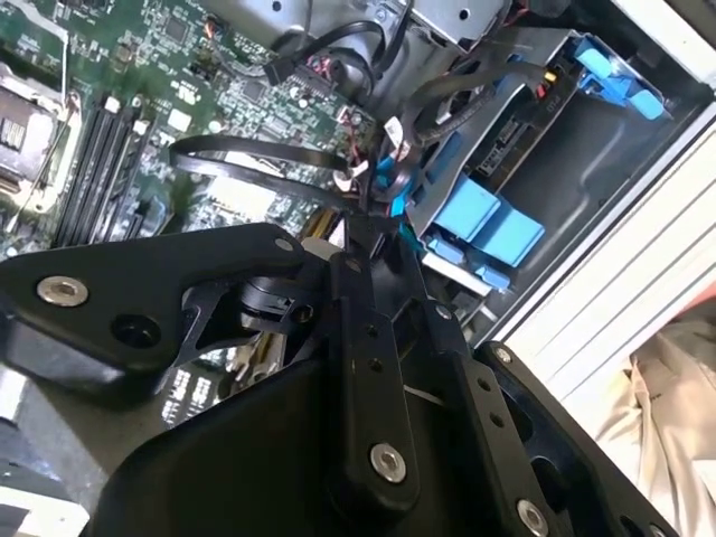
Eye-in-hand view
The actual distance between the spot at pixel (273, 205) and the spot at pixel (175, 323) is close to 28.3 cm.
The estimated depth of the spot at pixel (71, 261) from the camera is 7.2 cm.
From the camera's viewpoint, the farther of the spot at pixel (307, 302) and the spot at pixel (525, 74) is the spot at pixel (525, 74).
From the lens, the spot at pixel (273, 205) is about 34.7 cm away.
